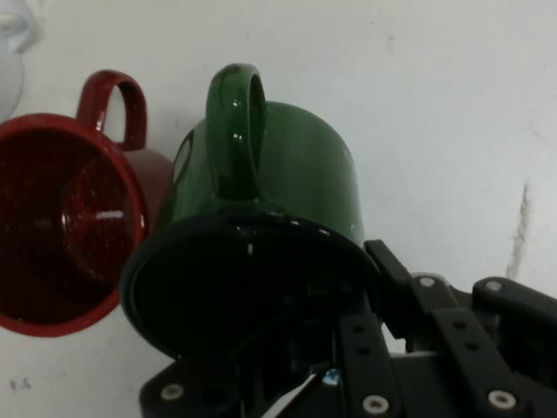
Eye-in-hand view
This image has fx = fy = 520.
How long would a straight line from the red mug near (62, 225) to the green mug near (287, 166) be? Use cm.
They're about 18.8 cm apart.
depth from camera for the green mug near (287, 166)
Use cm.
The green mug near (287, 166) sits about 16.9 cm away.
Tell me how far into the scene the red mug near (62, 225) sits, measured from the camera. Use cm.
That's 30.5 cm.
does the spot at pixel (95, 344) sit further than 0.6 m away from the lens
no
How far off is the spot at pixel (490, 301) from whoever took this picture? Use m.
0.144 m from the camera.
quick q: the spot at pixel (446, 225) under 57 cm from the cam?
yes
